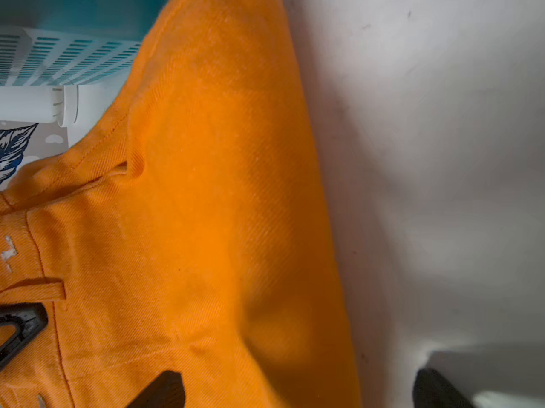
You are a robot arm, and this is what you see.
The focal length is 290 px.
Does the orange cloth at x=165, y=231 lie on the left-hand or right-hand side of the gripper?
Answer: left
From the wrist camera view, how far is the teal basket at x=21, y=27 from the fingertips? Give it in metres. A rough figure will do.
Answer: 0.19 m
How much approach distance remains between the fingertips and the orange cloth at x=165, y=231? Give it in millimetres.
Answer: 70 mm
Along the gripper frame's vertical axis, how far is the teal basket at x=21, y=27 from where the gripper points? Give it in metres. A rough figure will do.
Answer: up by 0.10 m
